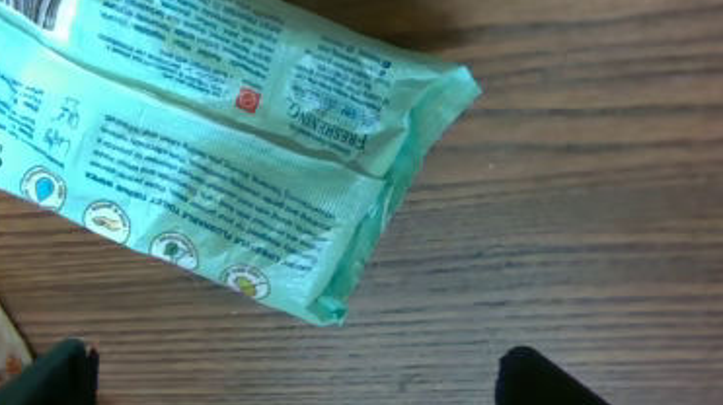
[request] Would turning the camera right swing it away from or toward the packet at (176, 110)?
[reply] away from
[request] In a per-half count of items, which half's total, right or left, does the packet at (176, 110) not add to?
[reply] right
